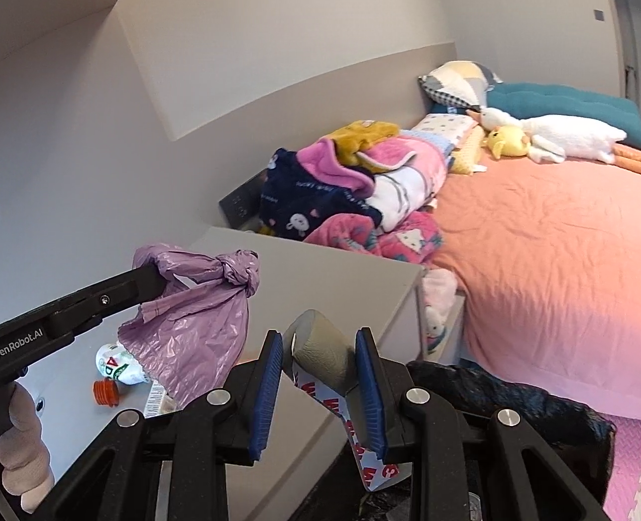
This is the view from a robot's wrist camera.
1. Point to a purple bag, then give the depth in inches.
(199, 321), 6 inches
